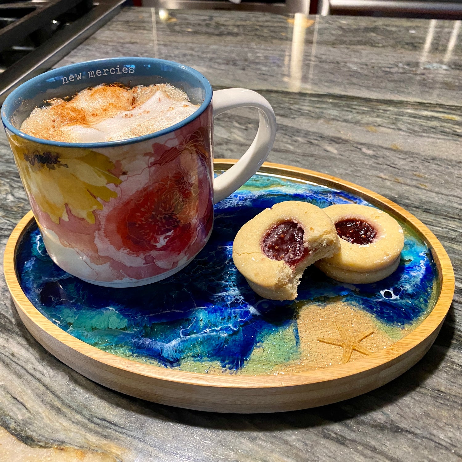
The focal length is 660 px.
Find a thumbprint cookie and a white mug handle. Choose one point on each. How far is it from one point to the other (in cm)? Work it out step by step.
Thumbprint cookie: pixel (283, 247), depth ≈ 32.5 cm
White mug handle: pixel (257, 144), depth ≈ 35.6 cm
Difference across the image ≈ 5.6 cm
Depth difference = 35.6 − 32.5 = 3.1 cm
Total distance = √(difference across the image² + depth difference²) = √(5.6² + 3.1²) = 6.4 cm
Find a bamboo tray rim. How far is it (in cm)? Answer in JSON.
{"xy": [259, 382], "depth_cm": 27.8}
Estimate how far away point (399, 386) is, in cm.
29.8
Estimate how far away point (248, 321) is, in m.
0.313
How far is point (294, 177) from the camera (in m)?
0.413
